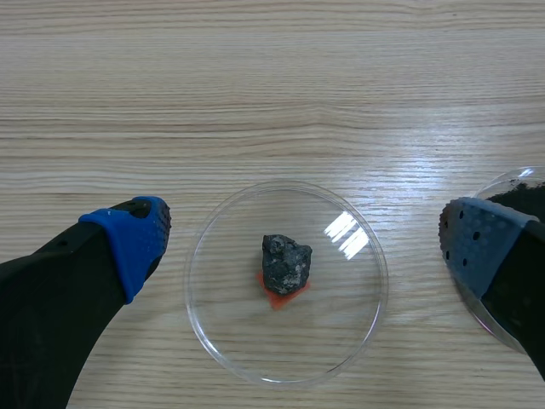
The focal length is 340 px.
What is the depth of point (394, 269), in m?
0.165
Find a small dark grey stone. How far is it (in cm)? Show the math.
Pixel: (286, 259)
Edges: (262, 264), (310, 264)
Apparent size = 310 - 262 = 48 px
Real size: about 2.2 cm
Distance from the camera = focal length * real size / apparent size = 340 * 2.2 / 48 = 15.6 cm
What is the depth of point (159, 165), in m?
0.186
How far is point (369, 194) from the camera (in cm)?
17.7
